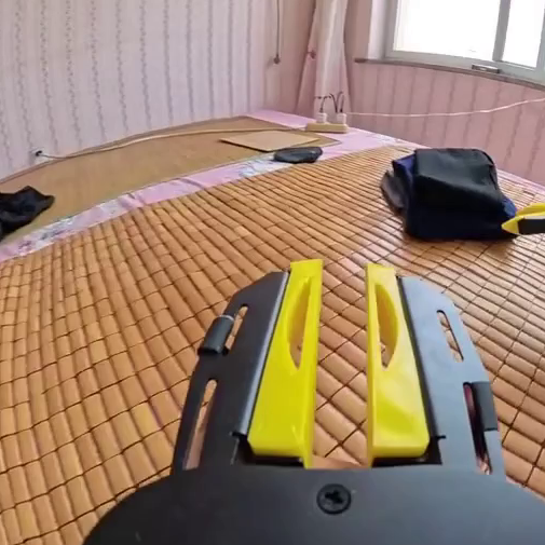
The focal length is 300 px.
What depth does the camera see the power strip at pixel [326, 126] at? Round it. Around 170 cm
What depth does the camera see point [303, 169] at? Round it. Around 113 cm
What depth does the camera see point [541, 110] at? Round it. Around 124 cm
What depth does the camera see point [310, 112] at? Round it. Around 248 cm
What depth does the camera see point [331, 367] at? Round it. Around 41 cm
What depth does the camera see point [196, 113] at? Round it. Around 228 cm
